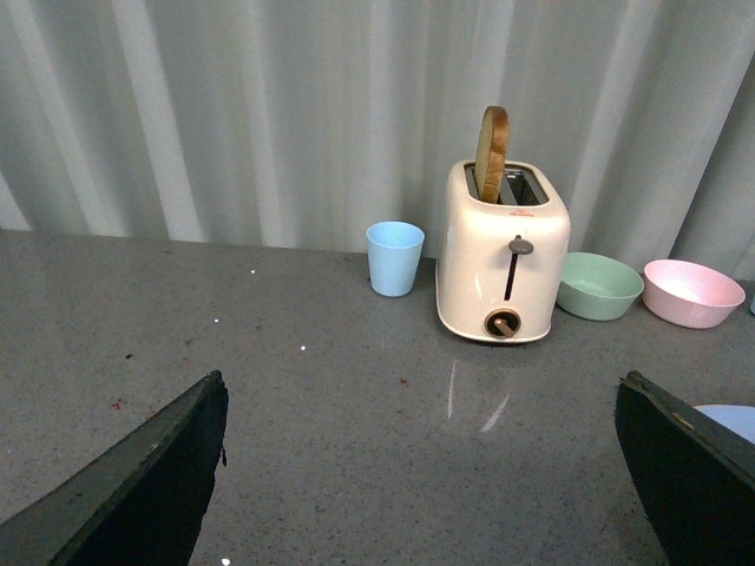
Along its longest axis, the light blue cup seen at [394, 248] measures 11 centimetres.
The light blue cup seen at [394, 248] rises 8 centimetres from the tabletop.
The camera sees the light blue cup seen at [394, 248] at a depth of 60 centimetres.
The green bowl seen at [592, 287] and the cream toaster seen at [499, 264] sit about 27 centimetres from each other.
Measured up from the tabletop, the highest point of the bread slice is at 25 centimetres.
